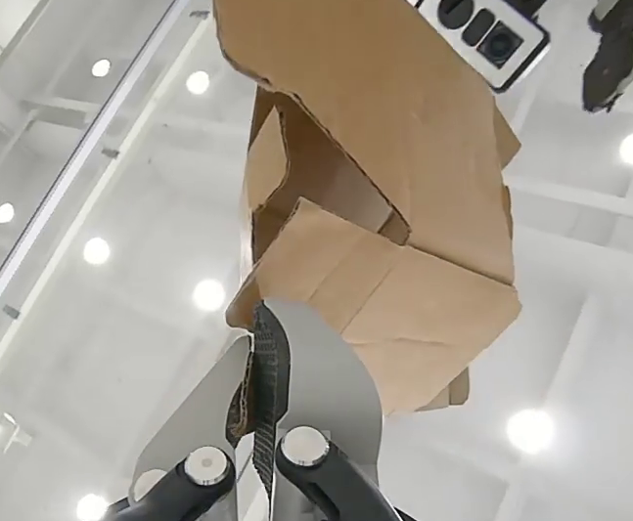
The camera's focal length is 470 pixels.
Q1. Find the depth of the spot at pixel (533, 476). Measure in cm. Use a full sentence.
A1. The estimated depth of the spot at pixel (533, 476) from the camera is 322 cm.

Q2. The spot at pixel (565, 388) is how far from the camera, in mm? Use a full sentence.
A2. The estimated depth of the spot at pixel (565, 388) from the camera is 3446 mm.

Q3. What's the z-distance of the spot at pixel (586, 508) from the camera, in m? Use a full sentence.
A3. The spot at pixel (586, 508) lies at roughly 3.08 m from the camera.

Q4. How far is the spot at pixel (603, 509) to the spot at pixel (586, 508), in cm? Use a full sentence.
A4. The actual distance between the spot at pixel (603, 509) and the spot at pixel (586, 508) is close to 11 cm.

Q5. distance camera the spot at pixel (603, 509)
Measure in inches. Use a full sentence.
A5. The estimated depth of the spot at pixel (603, 509) from the camera is 121 in.

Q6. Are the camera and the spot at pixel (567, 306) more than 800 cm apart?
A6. No.

